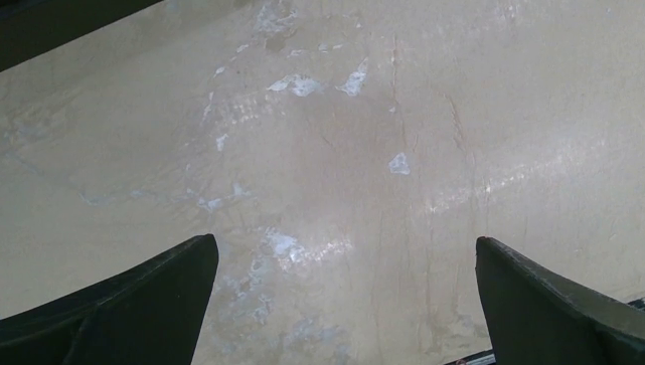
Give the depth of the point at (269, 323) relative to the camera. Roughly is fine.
Approx. 364 millimeters
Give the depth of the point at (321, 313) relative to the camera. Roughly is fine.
Approx. 360 millimeters
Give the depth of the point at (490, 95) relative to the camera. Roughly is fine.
Approx. 312 millimeters
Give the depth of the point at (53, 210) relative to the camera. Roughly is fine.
Approx. 349 millimeters
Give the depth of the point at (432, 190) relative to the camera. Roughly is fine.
Approx. 332 millimeters
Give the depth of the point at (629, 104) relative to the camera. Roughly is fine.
Approx. 308 millimeters
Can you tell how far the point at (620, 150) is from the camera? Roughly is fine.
Approx. 317 millimeters
